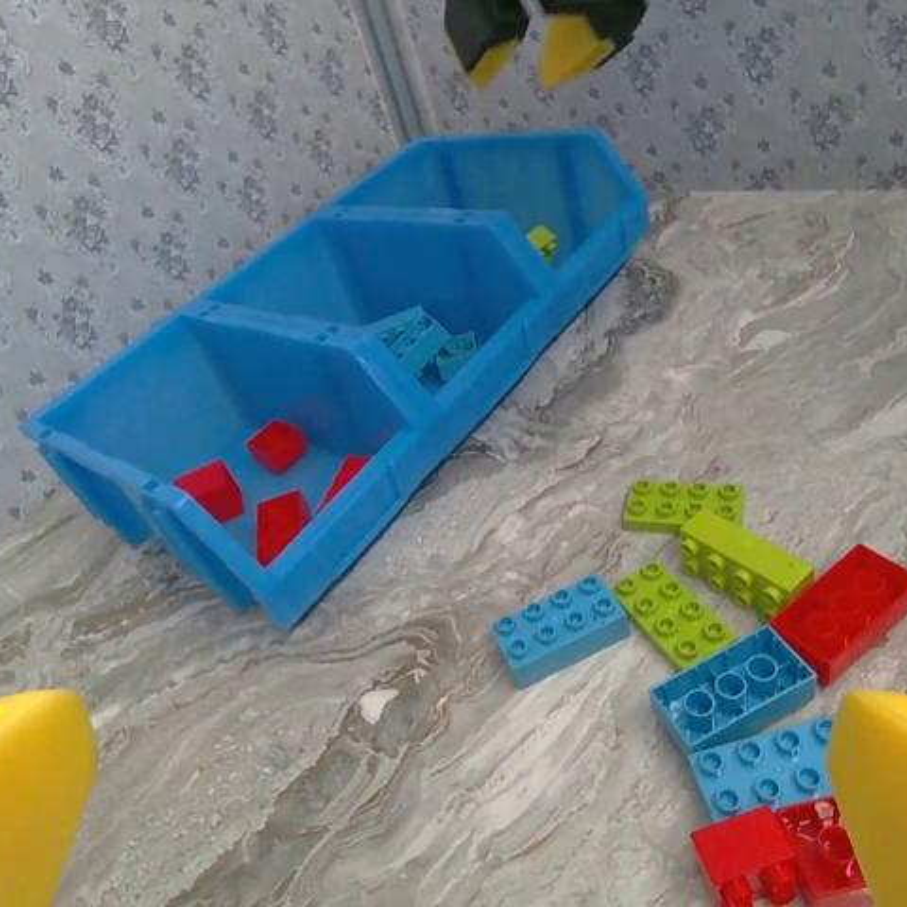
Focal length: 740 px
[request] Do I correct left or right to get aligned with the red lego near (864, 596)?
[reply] Right, as far as I can tell.
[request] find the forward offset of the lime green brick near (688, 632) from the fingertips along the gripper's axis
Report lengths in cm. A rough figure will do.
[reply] 22 cm more.
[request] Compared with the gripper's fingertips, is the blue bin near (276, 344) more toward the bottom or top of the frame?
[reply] The blue bin near (276, 344) is closer to the top edge than the gripper's fingertips.
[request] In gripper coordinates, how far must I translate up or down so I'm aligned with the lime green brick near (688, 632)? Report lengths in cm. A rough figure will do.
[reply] It's 16 cm down.
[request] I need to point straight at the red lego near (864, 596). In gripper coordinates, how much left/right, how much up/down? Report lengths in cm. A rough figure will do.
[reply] You'd move 19 cm right and 13 cm down.
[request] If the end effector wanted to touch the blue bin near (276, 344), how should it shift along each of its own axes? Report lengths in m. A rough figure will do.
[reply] Shift 0.12 m left, 0.08 m down and 0.42 m forward.
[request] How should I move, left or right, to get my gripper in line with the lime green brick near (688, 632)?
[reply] Should be right.
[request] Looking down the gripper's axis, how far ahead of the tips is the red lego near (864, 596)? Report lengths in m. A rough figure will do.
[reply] Still 0.21 m.
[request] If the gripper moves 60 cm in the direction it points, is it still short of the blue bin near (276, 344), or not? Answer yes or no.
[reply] no
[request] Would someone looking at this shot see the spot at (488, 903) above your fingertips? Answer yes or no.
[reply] No.
